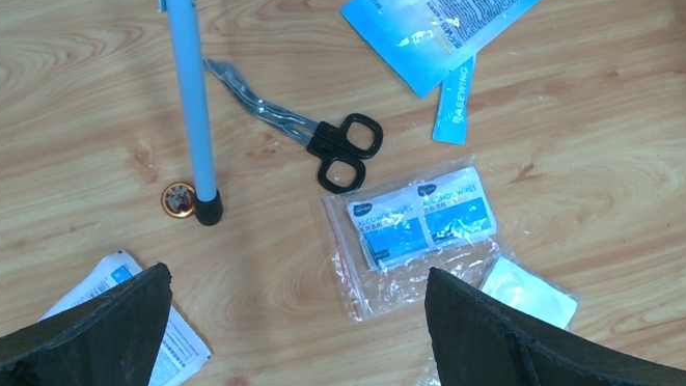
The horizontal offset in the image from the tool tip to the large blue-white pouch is 4.3 inches to the right.
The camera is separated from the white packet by 12.6 inches.
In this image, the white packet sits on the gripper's right.
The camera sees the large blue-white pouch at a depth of 13.2 inches.
